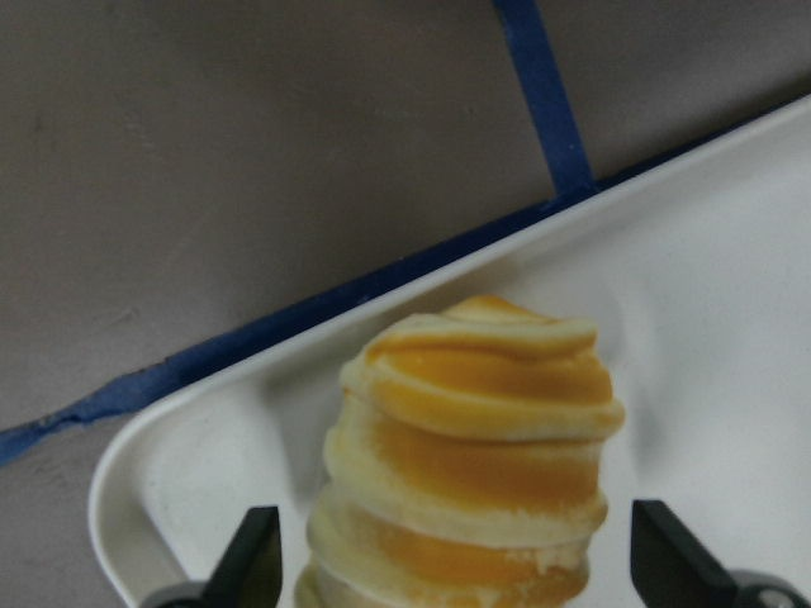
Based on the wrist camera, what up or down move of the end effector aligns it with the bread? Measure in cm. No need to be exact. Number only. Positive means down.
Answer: -4
